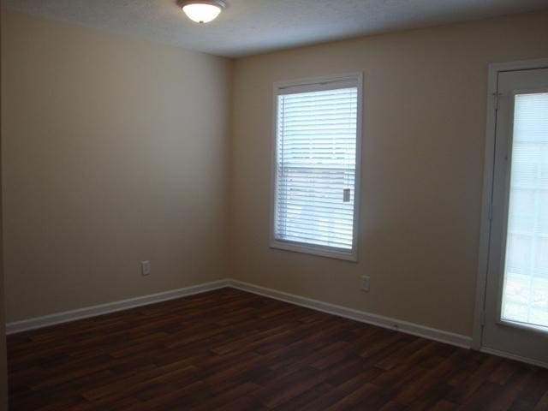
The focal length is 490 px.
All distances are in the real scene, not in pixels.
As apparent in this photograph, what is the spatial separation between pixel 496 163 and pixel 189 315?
2885 millimetres

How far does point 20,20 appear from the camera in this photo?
380 centimetres

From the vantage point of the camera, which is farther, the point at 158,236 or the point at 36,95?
the point at 158,236

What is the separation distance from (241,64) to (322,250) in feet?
7.25

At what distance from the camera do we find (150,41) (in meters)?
4.64

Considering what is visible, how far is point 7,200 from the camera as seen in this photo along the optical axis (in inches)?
151

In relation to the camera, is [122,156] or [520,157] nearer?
[520,157]

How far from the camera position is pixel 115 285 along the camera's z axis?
457cm

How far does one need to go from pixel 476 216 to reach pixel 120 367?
2.81m

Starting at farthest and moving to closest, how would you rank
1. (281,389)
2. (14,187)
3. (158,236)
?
(158,236)
(14,187)
(281,389)

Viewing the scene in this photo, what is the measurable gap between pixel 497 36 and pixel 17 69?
3647mm

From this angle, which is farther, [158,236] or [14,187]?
[158,236]

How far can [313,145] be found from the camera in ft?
15.7

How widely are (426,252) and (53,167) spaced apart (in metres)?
3.16

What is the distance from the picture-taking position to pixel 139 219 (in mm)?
4707

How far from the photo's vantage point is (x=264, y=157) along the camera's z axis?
17.1 feet

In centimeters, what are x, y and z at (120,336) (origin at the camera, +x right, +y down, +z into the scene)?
(-123, 105, 393)

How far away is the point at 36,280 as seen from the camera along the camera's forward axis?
404 cm

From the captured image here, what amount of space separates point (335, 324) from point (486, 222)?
155 centimetres

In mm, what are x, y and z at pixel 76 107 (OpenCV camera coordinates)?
(-1676, -832, 4188)

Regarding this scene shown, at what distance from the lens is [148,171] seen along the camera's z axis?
474cm

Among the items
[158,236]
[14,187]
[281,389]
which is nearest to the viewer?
[281,389]

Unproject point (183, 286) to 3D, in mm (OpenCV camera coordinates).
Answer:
(-944, 845, 5152)
